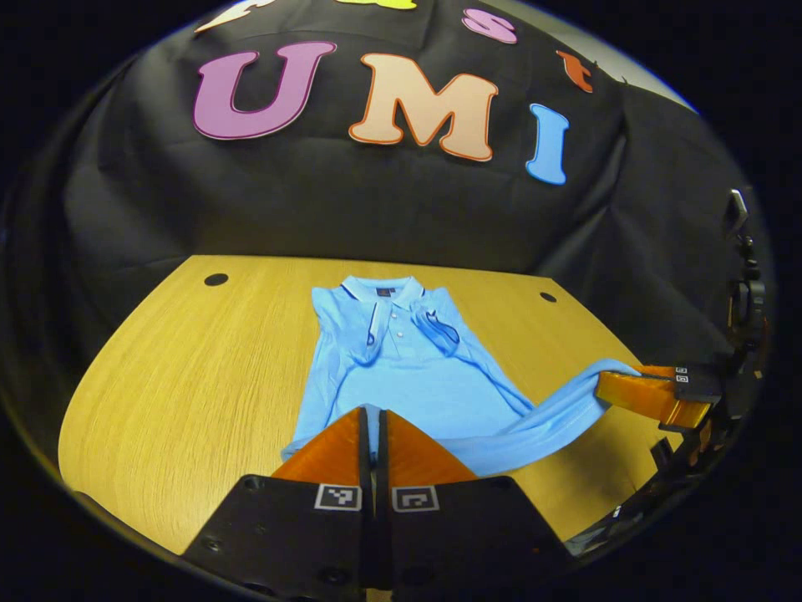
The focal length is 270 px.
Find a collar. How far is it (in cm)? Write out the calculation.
Location: (362, 287)
Edges: (347, 292), (424, 293)
Apparent size = sqrt((424 - 347)**2 + (293 - 292)**2) = 77 px
True size ~ 15.7 cm
Depth = focal length * true size / apparent size = 270 * 15.7 / 77 = 55.1 cm
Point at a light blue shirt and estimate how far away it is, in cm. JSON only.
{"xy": [402, 360], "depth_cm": 35.3}
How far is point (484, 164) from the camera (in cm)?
49.8
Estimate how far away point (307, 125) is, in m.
0.40
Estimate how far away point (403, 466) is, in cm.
8.4
